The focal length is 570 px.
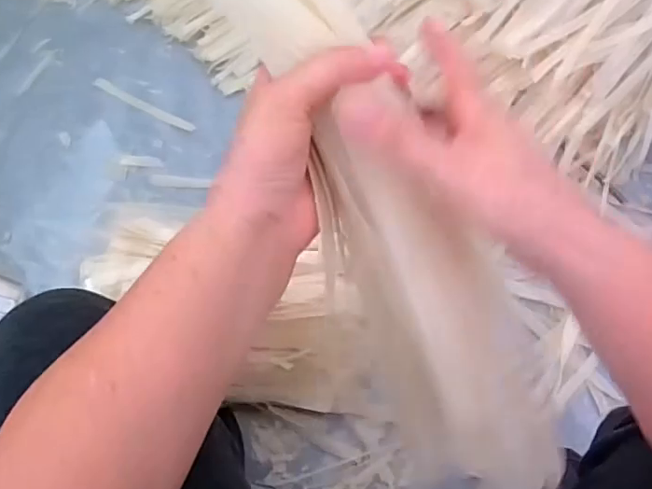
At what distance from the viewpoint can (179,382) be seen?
23.4 cm

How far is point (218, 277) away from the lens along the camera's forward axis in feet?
0.832

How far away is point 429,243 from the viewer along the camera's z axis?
0.279 metres

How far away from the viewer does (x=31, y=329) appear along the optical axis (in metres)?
0.300

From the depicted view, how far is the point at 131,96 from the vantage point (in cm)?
95.8

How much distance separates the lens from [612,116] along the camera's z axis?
812 mm

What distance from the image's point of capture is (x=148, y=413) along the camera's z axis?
22.6 cm

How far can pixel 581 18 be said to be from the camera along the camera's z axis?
0.785 metres
